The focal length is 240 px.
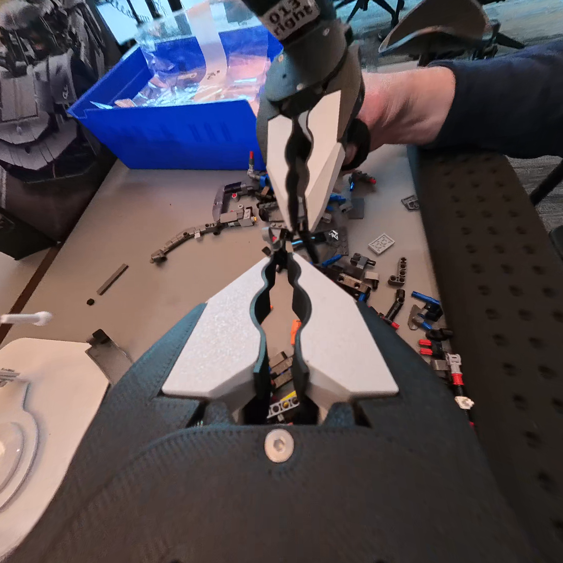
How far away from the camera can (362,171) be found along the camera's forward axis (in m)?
0.325

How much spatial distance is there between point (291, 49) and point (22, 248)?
0.439 meters

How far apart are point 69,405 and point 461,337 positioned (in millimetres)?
370

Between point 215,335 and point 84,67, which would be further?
point 84,67

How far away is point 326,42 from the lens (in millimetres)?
179

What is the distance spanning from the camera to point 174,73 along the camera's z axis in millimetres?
423

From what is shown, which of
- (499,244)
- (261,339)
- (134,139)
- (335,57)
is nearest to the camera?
(261,339)

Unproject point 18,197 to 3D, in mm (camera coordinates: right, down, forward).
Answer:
(-347, -110, 311)

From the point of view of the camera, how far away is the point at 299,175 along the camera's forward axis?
0.647ft

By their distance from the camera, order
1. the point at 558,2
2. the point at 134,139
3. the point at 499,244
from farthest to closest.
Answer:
the point at 558,2
the point at 134,139
the point at 499,244

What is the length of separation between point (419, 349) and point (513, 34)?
108.42 inches

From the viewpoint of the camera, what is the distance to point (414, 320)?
0.216 meters

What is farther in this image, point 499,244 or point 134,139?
point 134,139

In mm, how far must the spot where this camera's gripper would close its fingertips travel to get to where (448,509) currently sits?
127

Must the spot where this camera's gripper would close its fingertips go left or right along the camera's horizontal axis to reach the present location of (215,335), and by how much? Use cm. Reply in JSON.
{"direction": "left", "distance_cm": 2.3}

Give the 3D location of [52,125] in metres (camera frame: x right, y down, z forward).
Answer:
(-0.335, -0.228, 0.345)

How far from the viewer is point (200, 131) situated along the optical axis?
316 millimetres

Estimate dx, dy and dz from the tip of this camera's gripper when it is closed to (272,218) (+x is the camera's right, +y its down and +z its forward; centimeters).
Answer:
(-1.2, -6.6, 15.6)

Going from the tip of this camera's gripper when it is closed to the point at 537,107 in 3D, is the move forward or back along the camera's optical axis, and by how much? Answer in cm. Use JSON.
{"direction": "forward", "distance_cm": 8.3}

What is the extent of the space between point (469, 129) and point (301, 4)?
217mm

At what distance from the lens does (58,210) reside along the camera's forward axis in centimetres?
35.6

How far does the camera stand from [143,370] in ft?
0.226

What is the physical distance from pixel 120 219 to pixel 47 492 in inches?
12.71

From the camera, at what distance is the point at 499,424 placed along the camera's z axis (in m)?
0.161

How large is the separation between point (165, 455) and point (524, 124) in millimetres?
393

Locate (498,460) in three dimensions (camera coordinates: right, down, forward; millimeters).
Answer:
(142, 117, 155)

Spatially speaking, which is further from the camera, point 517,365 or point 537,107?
point 537,107
